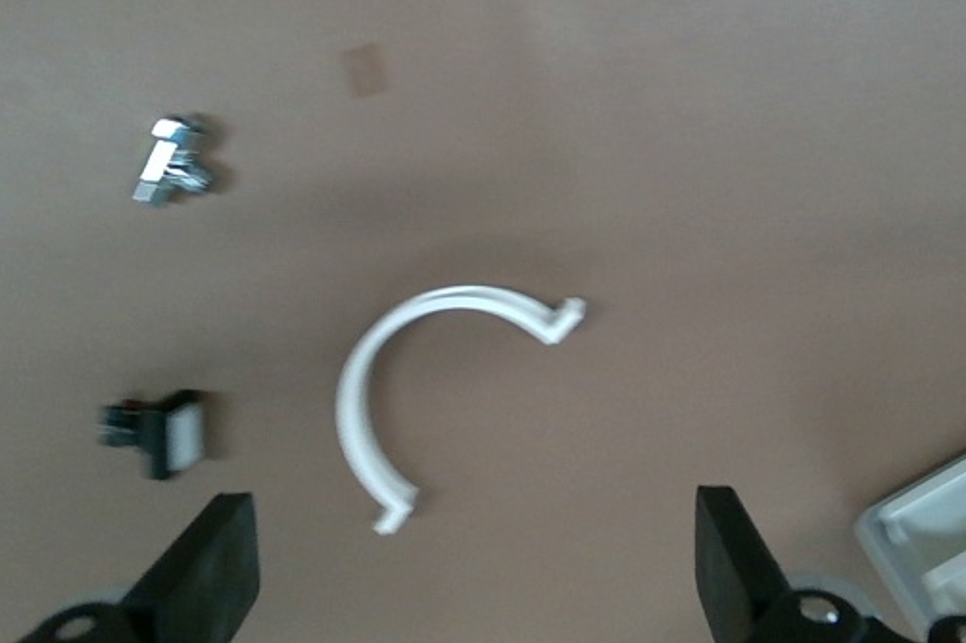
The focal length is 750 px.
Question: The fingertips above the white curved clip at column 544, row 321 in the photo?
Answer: No.

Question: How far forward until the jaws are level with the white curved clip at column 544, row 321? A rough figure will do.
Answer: Approximately 29 centimeters.

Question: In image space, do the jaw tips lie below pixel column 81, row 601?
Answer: No.

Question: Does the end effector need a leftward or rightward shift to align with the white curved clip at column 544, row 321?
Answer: Right.

